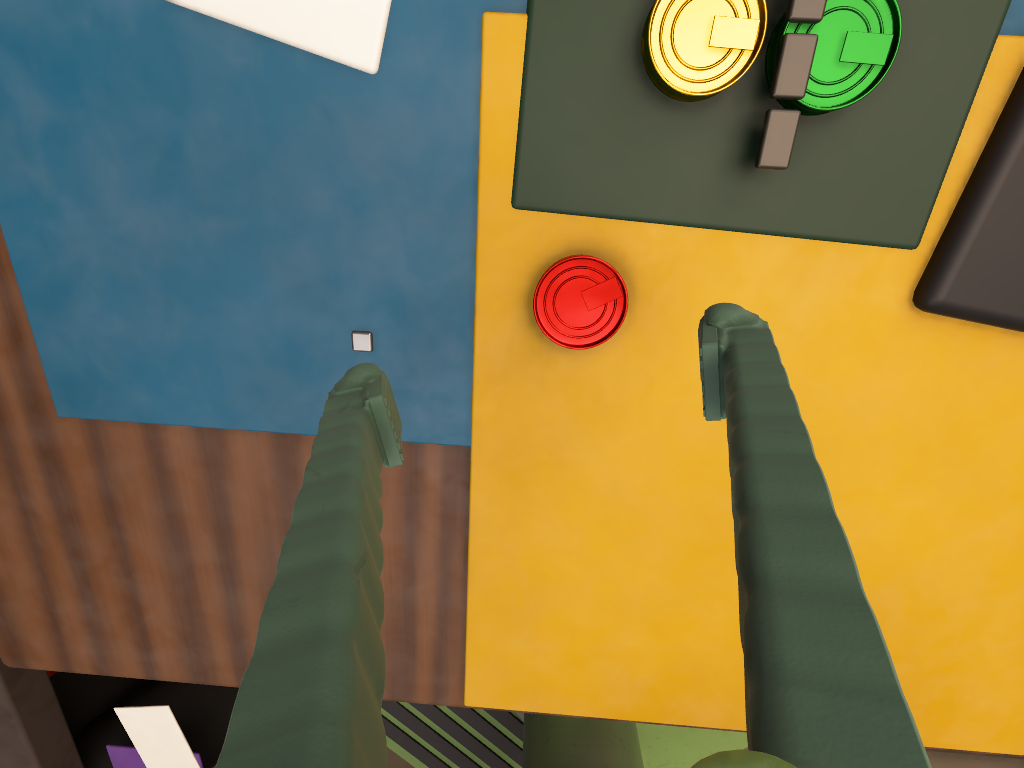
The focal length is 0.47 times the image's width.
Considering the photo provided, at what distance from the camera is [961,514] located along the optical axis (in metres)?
0.374

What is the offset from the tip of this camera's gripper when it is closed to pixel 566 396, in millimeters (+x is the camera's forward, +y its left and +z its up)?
(124, -25, -14)

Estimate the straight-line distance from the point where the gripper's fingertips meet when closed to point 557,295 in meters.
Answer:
0.105

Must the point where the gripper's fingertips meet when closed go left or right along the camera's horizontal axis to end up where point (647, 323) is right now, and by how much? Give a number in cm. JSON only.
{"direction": "right", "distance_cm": 7.8}

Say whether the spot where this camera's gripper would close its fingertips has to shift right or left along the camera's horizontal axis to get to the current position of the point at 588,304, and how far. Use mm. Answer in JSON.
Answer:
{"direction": "right", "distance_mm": 36}

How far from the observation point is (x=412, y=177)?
1.030 ft

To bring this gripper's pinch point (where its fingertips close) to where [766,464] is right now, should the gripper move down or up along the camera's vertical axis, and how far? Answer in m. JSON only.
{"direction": "down", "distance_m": 0.022}

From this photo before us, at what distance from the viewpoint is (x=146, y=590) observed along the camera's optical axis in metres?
0.456

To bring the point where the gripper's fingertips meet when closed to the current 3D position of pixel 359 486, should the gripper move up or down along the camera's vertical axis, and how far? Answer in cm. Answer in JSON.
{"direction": "down", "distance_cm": 3.3}

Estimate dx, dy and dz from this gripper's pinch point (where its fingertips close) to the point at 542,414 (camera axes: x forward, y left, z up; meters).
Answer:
(0.130, -0.008, -0.027)

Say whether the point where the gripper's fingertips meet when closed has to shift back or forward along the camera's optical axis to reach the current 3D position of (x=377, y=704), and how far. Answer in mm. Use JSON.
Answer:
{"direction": "back", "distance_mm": 138}

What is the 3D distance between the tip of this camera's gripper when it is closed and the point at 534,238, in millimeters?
125

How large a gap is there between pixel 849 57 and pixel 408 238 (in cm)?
26.8

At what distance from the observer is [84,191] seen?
12.90 inches

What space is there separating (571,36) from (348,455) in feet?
0.872

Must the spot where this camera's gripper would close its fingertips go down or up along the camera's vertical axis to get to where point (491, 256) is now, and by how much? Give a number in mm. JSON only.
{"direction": "up", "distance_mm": 80}

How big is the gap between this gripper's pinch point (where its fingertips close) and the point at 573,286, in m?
0.108

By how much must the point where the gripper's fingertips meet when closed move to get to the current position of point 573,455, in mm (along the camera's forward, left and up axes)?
(141, -32, -59)

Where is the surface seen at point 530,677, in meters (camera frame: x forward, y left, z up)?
(0.458, -0.017, -0.272)

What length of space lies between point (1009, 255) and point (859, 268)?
7.8 cm
